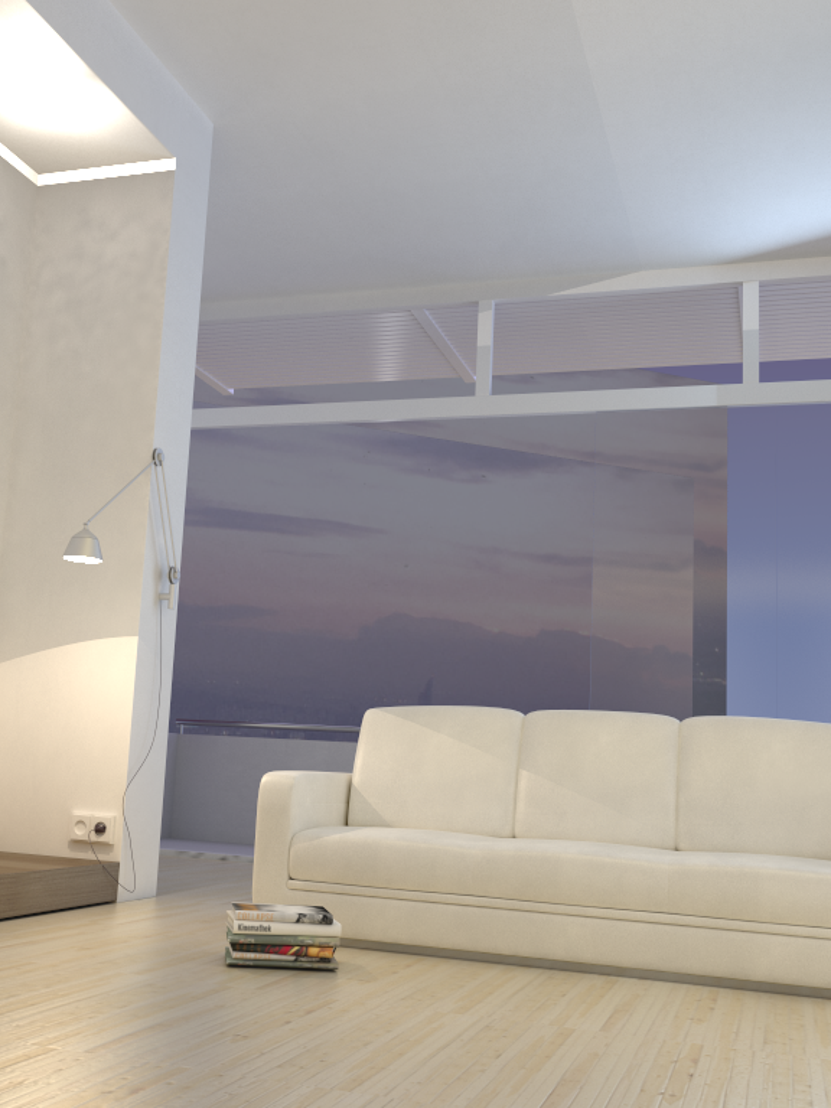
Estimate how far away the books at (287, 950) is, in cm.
385.6
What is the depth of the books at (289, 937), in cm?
386.2
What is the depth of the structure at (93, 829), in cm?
526.9
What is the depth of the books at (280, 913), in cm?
387.2
